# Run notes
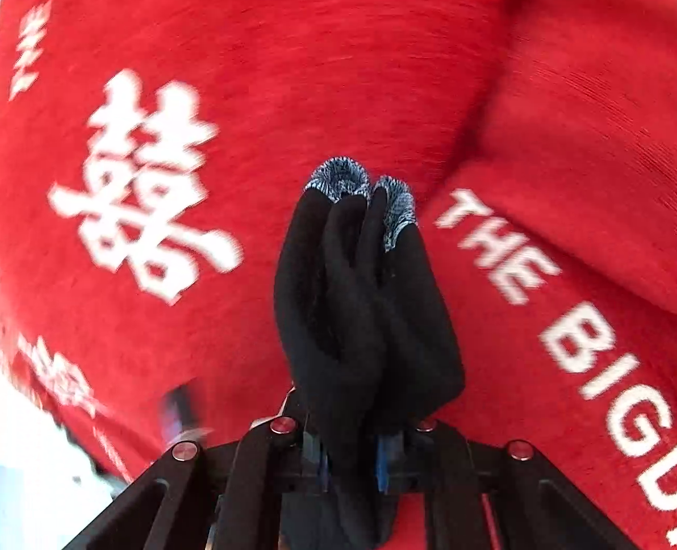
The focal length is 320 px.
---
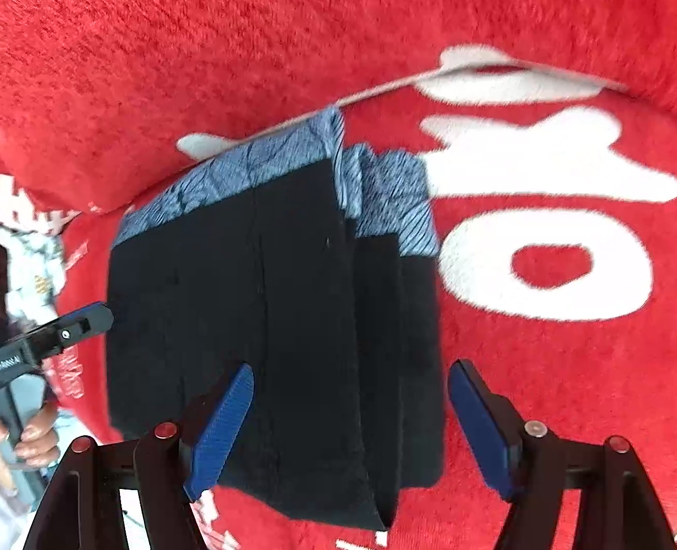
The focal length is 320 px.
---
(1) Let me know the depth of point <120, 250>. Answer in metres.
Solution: 0.209
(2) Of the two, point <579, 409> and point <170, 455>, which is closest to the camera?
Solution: point <170, 455>
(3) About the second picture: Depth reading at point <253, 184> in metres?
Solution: 0.143
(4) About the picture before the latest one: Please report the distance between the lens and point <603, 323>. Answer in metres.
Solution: 0.121
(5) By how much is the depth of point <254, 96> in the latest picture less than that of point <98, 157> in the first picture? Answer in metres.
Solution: 0.054
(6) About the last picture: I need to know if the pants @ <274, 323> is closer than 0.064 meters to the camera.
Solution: no
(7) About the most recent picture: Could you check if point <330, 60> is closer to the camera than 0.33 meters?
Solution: yes
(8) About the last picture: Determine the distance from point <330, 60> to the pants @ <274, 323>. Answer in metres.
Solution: 0.134
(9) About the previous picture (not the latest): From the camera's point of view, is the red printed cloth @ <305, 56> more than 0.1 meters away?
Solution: yes
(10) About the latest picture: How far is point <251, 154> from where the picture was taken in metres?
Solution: 0.143
